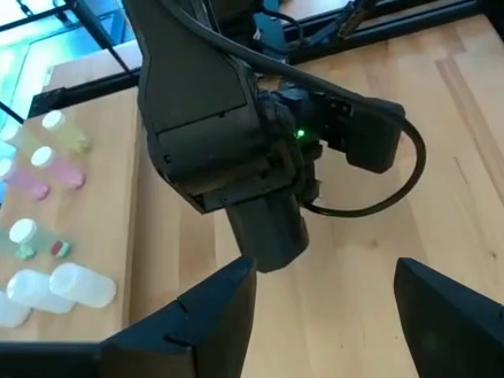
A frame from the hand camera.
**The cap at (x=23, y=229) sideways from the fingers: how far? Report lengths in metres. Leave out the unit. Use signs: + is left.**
0.296

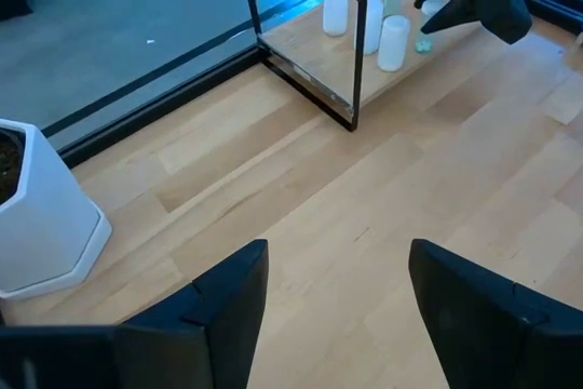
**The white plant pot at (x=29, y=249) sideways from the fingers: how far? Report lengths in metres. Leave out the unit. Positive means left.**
0.255

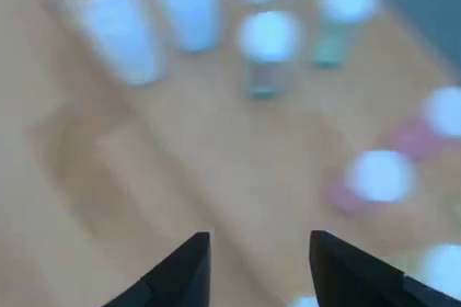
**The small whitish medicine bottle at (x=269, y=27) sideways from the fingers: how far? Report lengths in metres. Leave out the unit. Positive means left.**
-0.011

